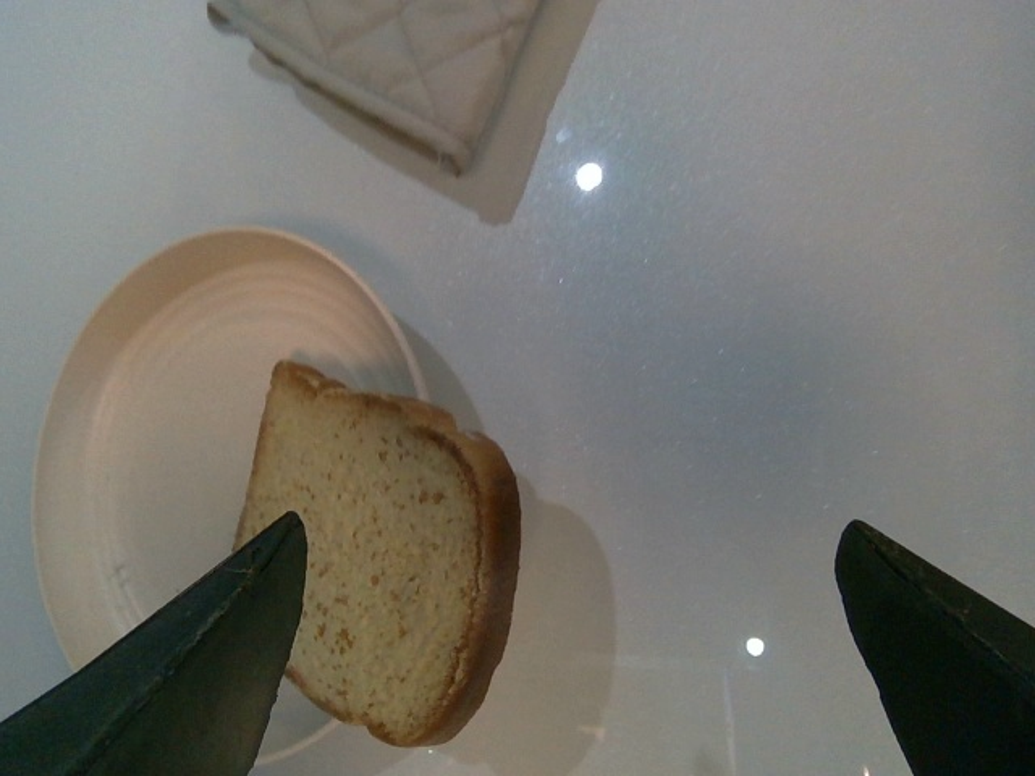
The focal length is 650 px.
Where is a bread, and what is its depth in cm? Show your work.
Location: (388, 552)
Endpoints: (342, 720), (413, 399)
Size in the image = √((413 - 342)² + (720 - 399)²) = 329 px
Real size ≈ 10.6 cm
Distance = focal length · real size / size in the image = 650 · 10.6 / 329 = 20.9 cm
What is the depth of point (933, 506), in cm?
20.9
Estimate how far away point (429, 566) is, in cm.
19.5
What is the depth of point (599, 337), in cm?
25.4
